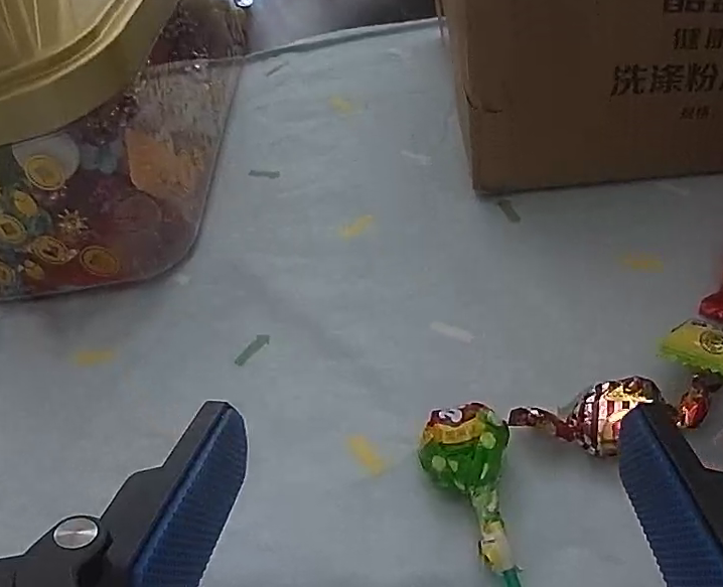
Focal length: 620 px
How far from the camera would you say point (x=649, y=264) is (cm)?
The camera sees point (x=649, y=264) at a depth of 21.1cm.
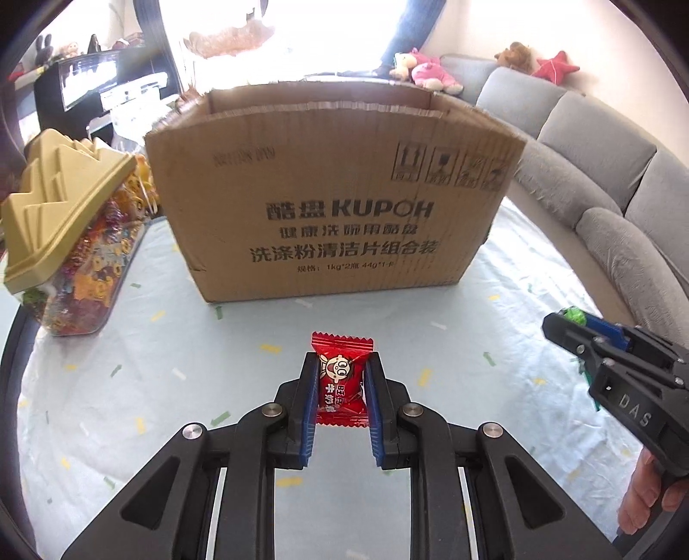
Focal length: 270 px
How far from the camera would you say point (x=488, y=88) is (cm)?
The camera sees point (x=488, y=88) at a depth of 127.7cm.
